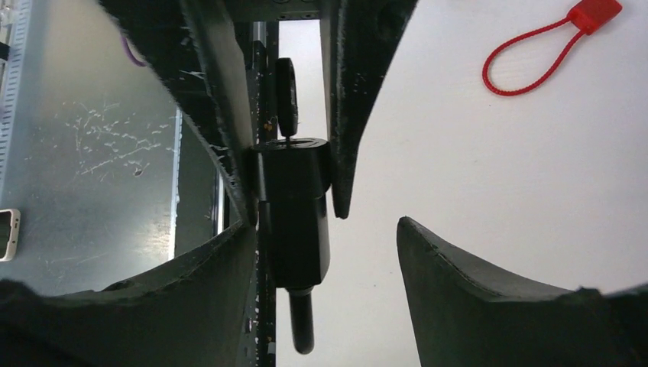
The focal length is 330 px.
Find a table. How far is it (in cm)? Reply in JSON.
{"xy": [497, 153], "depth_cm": 34.9}
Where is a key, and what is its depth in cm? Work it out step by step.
Location: (286, 95)
Endpoints: (283, 58), (289, 137)
Span in pixels = sqrt((289 - 283)^2 + (137 - 58)^2) = 79 px
Real span ≈ 2.8 cm
Distance from the camera = focal length * real span / span in pixels = 330 * 2.8 / 79 = 11.7 cm
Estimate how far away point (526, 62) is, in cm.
35.8
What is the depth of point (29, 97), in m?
0.56
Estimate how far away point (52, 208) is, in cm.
49.9
